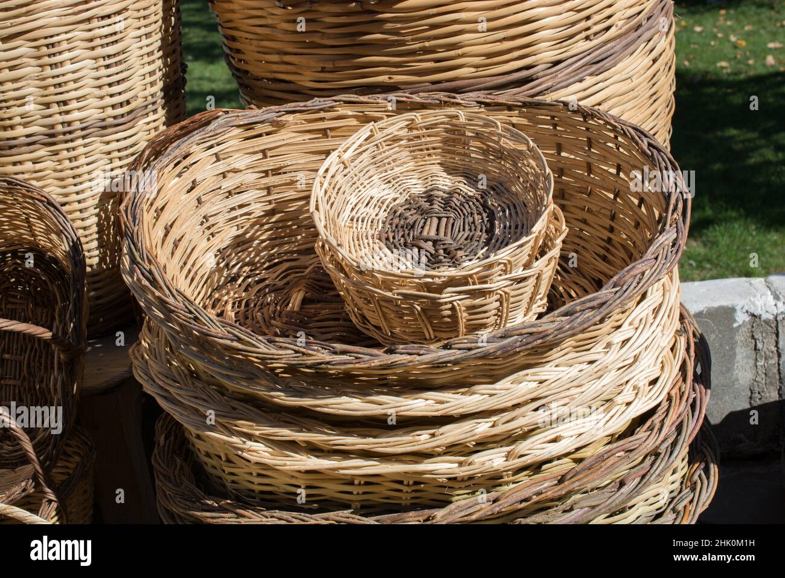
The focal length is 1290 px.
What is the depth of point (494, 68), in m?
1.374
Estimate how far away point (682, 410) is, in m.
1.210
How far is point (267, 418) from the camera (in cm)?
114.3
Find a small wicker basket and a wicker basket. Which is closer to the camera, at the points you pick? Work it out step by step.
Small wicker basket: pixel (437, 225), depth ≈ 137.0 cm
Wicker basket: pixel (541, 497), depth ≈ 114.0 cm
Compare the depths: 114.0 < 137.0
Answer: wicker basket
